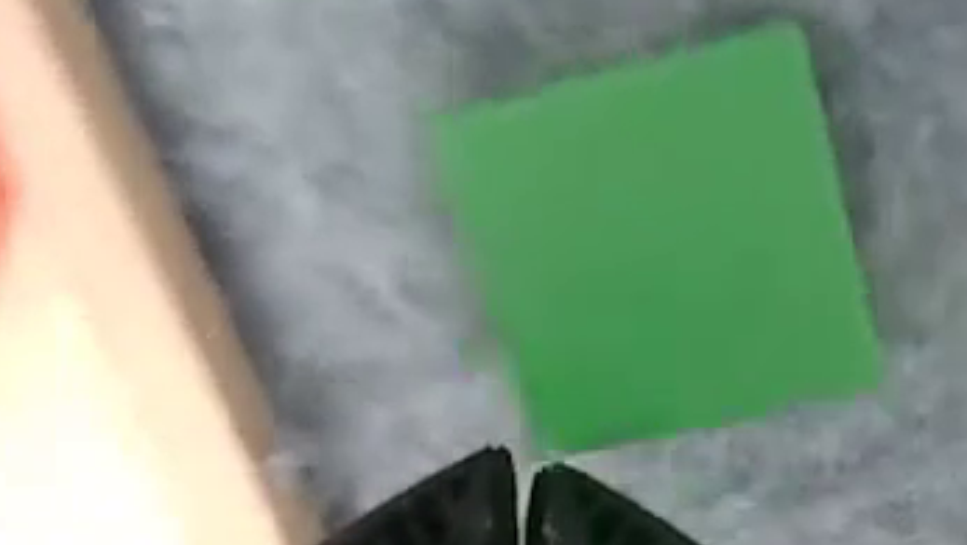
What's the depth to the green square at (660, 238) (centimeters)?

It's 11.8 centimeters away.

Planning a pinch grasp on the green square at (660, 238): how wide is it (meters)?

Maybe 0.035 meters.

